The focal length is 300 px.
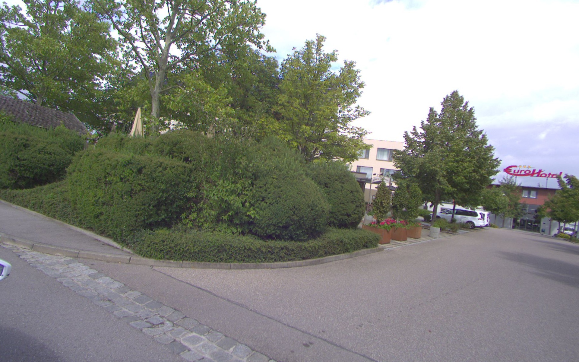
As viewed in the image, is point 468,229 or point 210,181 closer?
point 210,181

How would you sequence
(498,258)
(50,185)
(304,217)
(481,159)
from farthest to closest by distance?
(481,159) → (498,258) → (50,185) → (304,217)

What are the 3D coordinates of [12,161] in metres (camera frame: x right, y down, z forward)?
(-6.87, -0.66, 7.35)

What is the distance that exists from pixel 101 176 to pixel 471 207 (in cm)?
2576

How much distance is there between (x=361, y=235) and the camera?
7875mm

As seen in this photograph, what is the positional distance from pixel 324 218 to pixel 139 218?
11.6ft

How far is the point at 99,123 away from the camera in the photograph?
23654 mm

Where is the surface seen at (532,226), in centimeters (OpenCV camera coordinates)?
(4757, 711, 5862)

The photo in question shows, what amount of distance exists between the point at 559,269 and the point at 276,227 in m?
10.0

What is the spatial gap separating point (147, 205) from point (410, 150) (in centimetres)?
1923

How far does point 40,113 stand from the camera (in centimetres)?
1519

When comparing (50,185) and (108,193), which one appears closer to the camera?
(108,193)

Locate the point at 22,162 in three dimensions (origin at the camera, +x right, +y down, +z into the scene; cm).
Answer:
(-664, -63, 736)

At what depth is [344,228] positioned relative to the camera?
828 centimetres

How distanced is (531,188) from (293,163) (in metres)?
71.5

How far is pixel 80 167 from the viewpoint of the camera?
580cm

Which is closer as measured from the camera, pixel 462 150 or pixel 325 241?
pixel 325 241

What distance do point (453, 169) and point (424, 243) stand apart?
9.16m

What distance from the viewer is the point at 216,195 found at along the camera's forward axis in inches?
205

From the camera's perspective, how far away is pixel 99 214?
5.34 m

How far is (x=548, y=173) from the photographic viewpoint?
58.1 m

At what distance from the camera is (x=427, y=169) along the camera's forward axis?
60.7 ft

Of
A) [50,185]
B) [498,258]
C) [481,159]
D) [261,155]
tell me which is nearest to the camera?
[261,155]
